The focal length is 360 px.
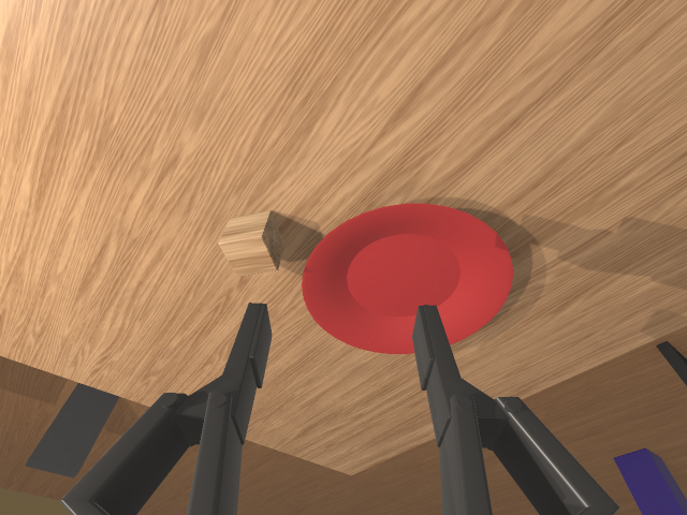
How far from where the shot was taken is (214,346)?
0.397m

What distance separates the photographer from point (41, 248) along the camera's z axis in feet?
1.033

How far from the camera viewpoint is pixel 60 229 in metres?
0.301

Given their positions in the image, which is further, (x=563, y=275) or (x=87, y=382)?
(x=87, y=382)

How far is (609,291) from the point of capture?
12.95 inches

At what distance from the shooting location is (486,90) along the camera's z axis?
0.734ft

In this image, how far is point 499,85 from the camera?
22.2 centimetres

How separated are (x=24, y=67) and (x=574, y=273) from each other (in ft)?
1.405

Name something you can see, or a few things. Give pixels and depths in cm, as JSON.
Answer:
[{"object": "plate", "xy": [404, 274], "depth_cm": 31.7}, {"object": "block", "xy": [252, 244], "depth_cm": 26.2}]

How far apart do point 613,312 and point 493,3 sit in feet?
0.985

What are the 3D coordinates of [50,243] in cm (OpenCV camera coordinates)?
(-25.0, -1.2, 31.1)

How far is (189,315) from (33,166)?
17.6 cm

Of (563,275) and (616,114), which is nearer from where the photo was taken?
(616,114)

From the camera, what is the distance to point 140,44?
0.213m

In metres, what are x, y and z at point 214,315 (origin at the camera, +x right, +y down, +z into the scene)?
(-0.130, 0.059, 0.365)

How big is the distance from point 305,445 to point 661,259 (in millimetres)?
497

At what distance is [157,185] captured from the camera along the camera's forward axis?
0.893 feet

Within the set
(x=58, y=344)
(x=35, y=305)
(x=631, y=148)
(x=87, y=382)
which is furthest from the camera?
(x=87, y=382)
